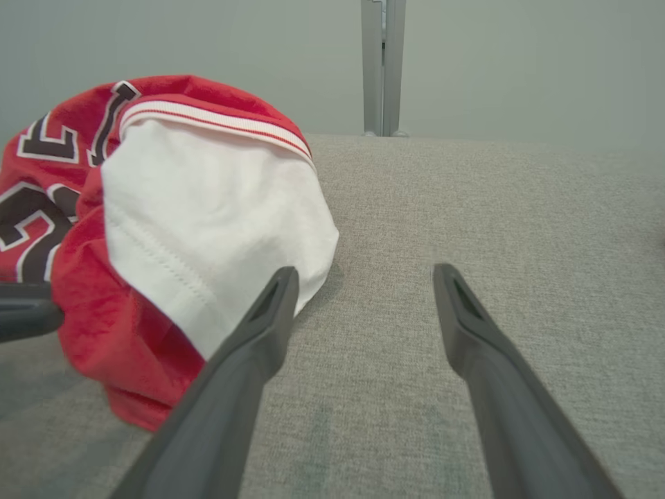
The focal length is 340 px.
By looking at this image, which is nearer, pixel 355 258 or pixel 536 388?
pixel 536 388

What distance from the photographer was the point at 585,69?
1.833 ft

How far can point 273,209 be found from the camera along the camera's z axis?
0.522 feet

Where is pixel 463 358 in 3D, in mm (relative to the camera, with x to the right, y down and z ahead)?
(33, 27, 83)

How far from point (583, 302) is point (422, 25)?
0.556m

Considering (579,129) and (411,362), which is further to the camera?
(579,129)

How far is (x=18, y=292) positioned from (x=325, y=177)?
0.727 ft

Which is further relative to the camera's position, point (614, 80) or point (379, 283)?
point (614, 80)

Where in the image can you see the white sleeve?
(201, 222)

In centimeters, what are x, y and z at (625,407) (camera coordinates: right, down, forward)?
(12.7, 6.9, 13.7)

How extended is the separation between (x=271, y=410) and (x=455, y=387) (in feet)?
0.267

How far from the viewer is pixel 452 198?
25.9 centimetres

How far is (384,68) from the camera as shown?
0.616 metres

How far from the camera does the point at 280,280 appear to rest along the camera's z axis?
103mm

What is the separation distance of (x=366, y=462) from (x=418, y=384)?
0.129 ft

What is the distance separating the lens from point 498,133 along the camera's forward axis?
0.649 m

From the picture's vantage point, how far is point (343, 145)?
350 millimetres

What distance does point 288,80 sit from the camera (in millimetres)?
646
